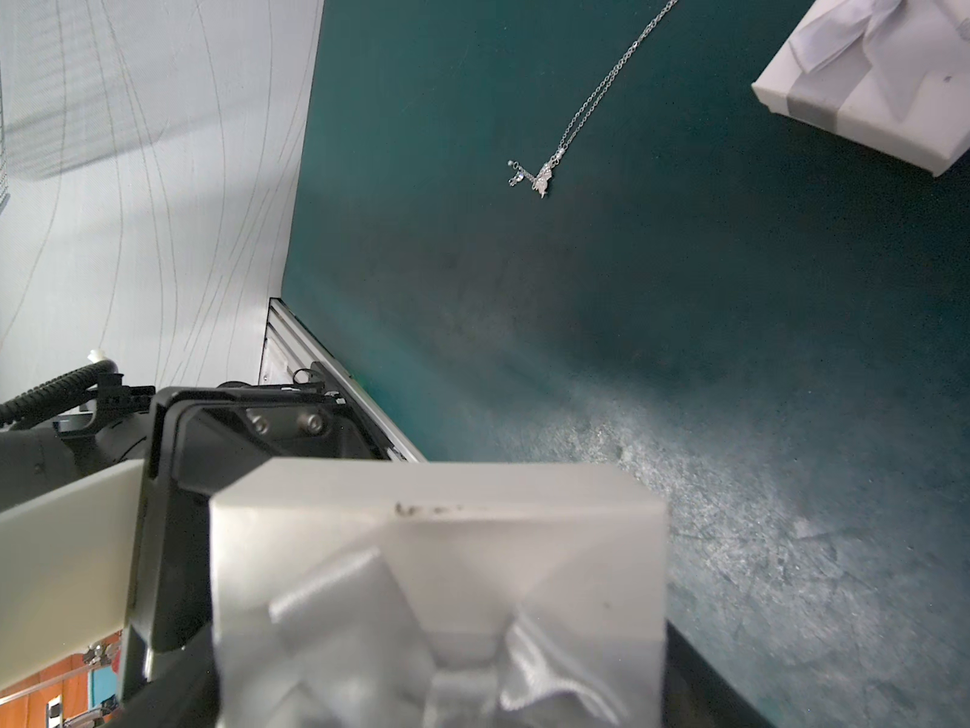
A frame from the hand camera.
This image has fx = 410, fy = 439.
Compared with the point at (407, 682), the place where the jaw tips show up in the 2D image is higher.
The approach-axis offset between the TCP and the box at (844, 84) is 5.0 in.
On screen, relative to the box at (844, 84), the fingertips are lower.
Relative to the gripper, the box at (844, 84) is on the right.
